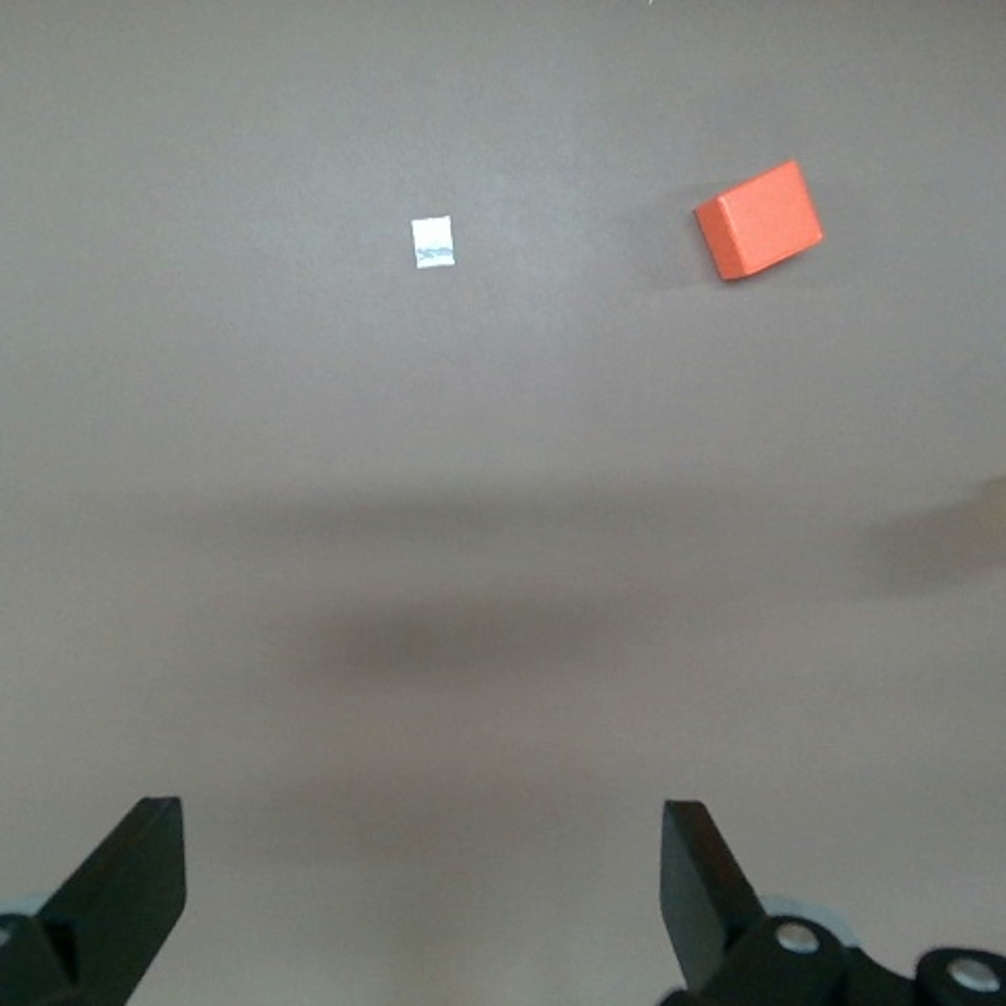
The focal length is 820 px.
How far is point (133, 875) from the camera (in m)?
0.13
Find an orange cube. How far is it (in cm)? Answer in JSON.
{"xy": [759, 221], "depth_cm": 48.6}
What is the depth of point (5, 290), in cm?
52.4
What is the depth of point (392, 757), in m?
0.59
